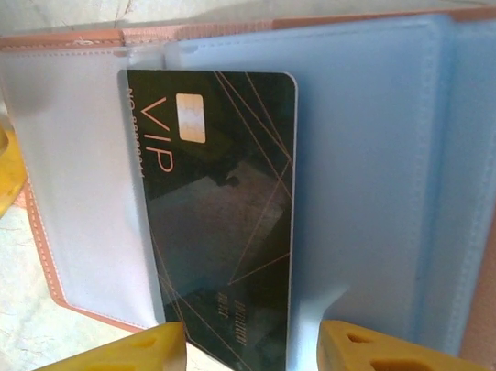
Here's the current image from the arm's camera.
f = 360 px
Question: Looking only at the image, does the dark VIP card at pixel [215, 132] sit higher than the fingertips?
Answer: yes

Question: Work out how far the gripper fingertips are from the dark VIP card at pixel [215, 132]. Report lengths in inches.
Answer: 2.1

